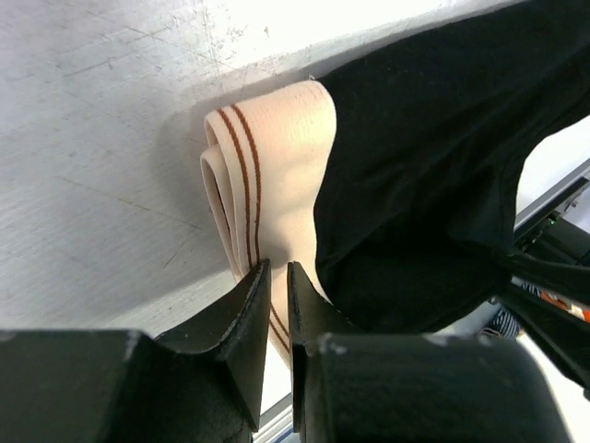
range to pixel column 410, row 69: 0.133 meters
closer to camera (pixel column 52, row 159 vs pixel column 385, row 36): Pixel column 52, row 159
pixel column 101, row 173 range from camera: 0.095 meters
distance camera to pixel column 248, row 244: 0.132 meters
